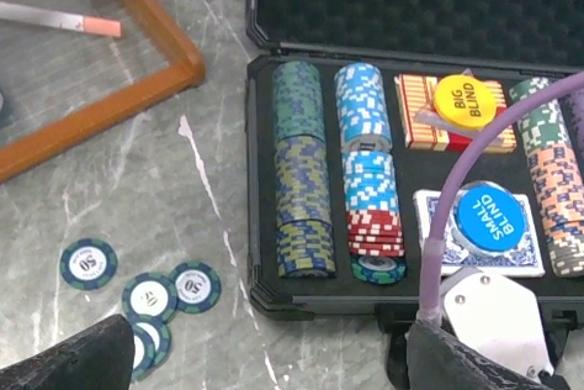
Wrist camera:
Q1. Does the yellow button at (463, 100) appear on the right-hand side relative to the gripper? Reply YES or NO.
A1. YES

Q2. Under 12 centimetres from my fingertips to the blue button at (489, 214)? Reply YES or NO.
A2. NO

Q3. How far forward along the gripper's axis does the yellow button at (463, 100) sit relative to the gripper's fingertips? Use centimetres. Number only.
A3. 27.7

